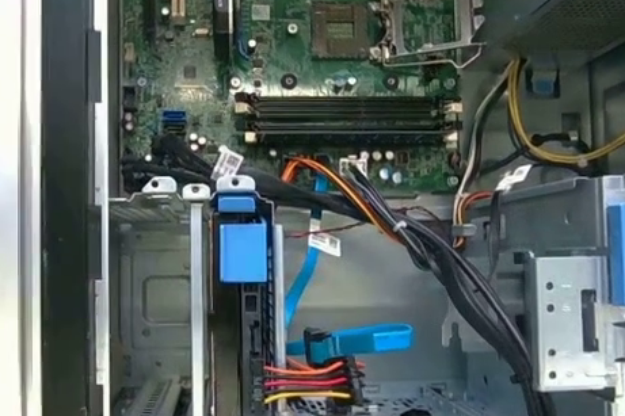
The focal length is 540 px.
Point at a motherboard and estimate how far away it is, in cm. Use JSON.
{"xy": [292, 31], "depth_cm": 38.7}
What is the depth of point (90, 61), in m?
0.230
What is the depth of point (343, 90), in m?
0.388
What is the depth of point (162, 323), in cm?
39.2
